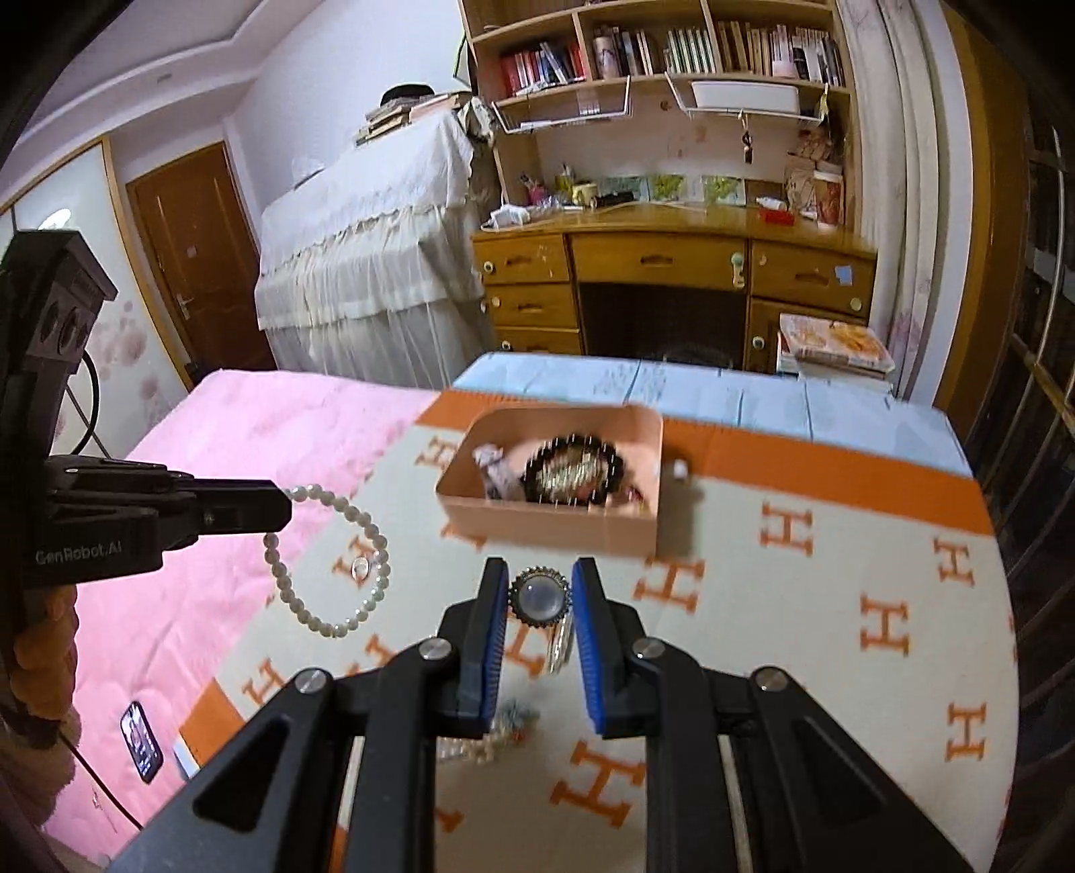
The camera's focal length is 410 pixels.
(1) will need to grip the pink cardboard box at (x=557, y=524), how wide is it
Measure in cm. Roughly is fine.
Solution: 19 centimetres.
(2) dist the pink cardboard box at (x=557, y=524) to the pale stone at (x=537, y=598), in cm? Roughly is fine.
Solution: 18 centimetres.
